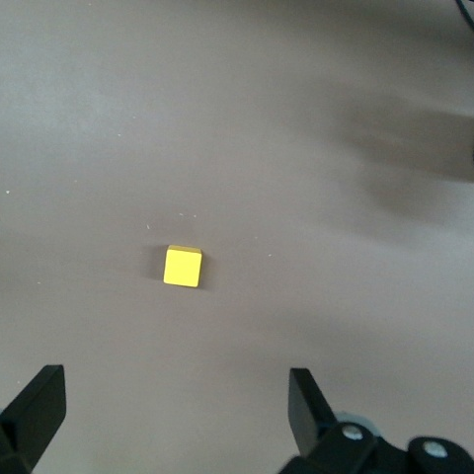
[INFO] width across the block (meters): 0.048
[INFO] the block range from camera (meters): 0.547
